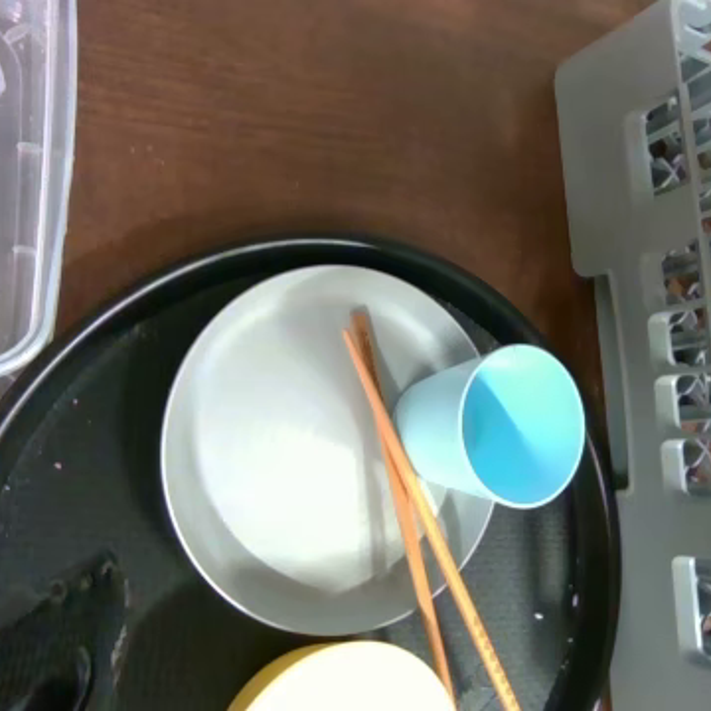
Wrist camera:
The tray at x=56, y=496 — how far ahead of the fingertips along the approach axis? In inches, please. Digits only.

5.9

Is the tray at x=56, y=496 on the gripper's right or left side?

left

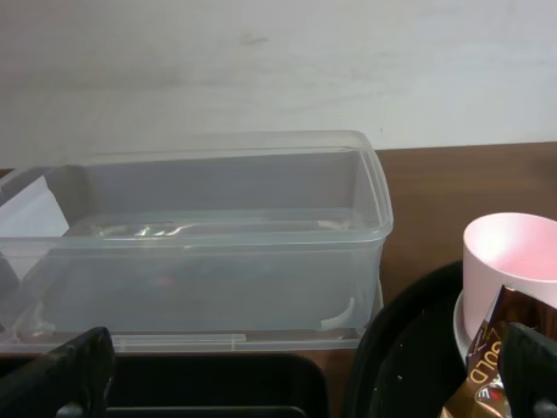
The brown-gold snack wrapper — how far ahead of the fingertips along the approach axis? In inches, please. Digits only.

2.7

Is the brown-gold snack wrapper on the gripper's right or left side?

right

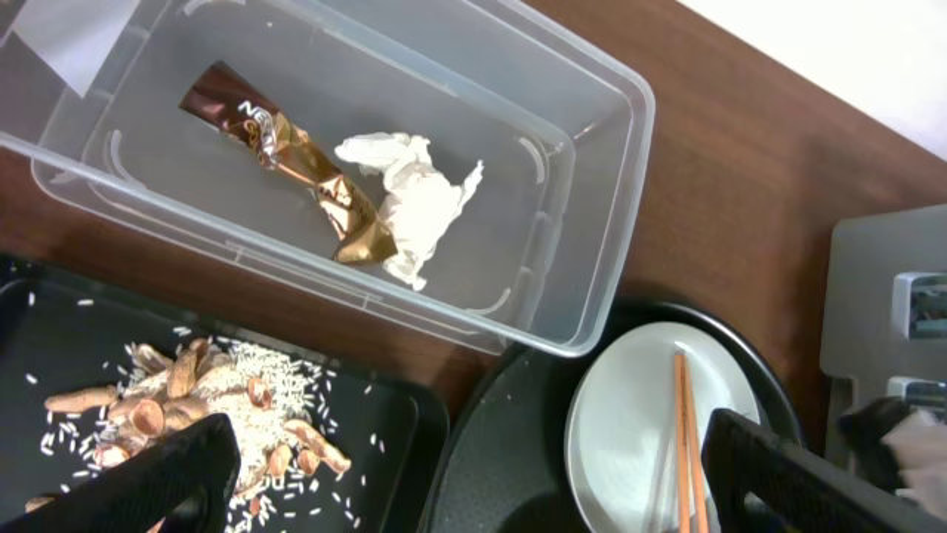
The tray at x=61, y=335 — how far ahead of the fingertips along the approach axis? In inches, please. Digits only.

5.9

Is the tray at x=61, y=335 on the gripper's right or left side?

left

